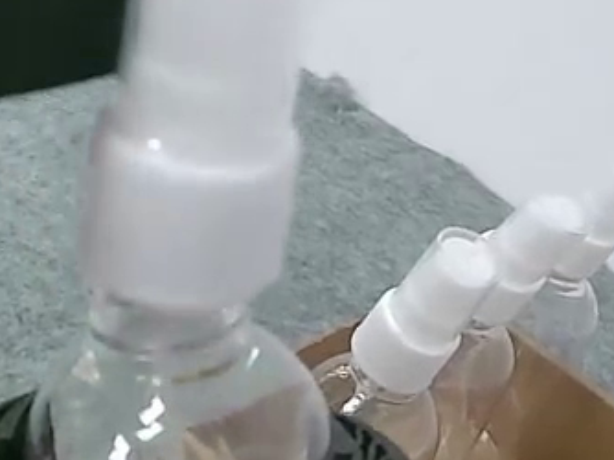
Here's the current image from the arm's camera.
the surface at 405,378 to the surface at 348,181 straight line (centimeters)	30.7
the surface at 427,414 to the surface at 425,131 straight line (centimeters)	35.5
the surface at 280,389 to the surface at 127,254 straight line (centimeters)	3.3
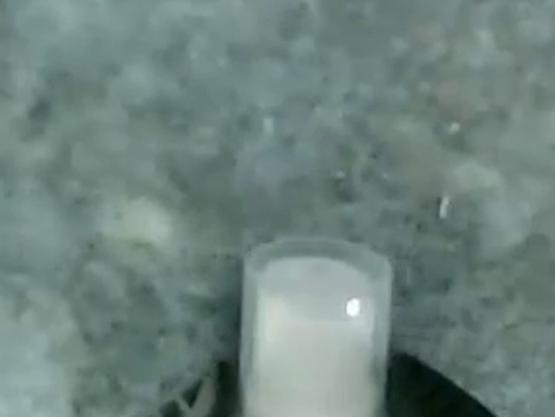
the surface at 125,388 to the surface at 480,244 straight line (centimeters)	5.2
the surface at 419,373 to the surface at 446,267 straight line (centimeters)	1.6
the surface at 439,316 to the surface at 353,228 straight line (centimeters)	1.8
